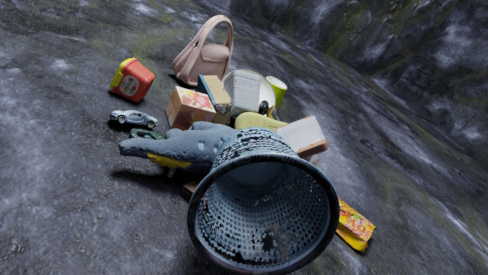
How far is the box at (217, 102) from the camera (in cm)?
100.0
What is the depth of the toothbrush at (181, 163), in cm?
76.9
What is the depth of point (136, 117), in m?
0.765
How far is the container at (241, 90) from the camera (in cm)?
101.9
